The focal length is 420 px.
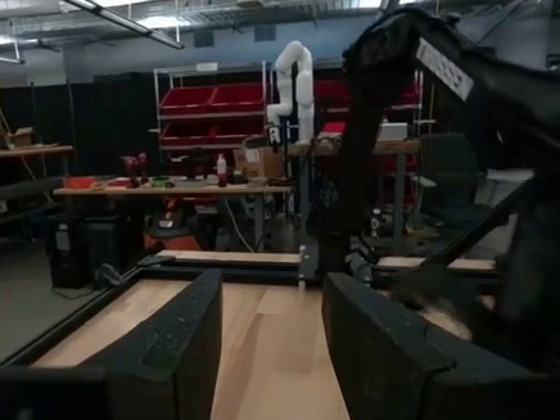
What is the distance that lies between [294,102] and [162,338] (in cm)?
269.1

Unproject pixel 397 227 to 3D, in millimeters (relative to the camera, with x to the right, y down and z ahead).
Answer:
(779, 122, 2868)

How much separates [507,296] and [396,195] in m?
2.605

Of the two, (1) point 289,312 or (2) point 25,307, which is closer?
(1) point 289,312

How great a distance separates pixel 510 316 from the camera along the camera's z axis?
0.264 meters

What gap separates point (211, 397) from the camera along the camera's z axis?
8.7 cm

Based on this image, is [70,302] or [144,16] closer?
[70,302]

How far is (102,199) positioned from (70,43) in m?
2.821

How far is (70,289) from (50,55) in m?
3.344

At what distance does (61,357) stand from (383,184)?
8.790ft

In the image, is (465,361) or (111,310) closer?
(465,361)

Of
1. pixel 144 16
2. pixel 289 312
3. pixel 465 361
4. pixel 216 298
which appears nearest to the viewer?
pixel 465 361

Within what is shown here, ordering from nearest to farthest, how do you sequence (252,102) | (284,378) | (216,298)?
(216,298) → (284,378) → (252,102)

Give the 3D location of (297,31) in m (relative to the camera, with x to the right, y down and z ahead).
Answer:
(0.188, -2.068, 4.889)

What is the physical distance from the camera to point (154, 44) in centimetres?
486.2

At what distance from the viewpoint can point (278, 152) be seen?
2.888 meters

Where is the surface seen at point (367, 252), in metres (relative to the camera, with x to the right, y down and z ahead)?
(0.155, 0.076, 0.761)

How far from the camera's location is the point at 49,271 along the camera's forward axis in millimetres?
3295

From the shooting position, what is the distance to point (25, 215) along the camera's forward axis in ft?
11.313

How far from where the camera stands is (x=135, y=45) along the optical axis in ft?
15.917

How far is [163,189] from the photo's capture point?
9.492 feet

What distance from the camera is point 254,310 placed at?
0.647 metres
